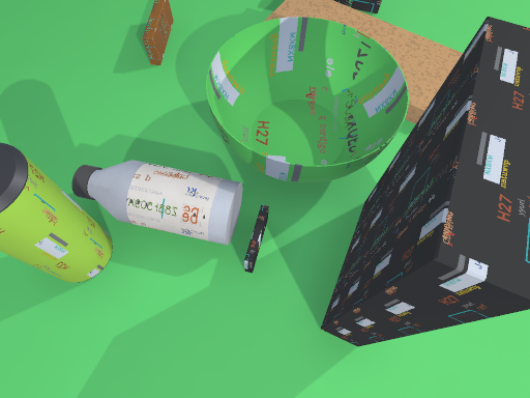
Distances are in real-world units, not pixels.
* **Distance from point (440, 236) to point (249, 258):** 0.182m
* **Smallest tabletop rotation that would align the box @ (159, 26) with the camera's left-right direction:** 87 degrees
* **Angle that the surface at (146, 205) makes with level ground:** 42 degrees
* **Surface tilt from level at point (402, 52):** 0 degrees
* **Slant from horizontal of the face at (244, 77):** 59 degrees
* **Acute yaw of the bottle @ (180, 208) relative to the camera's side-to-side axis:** 13 degrees
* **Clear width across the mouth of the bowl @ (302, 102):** 0.174m
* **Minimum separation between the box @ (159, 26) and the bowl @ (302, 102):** 0.112m
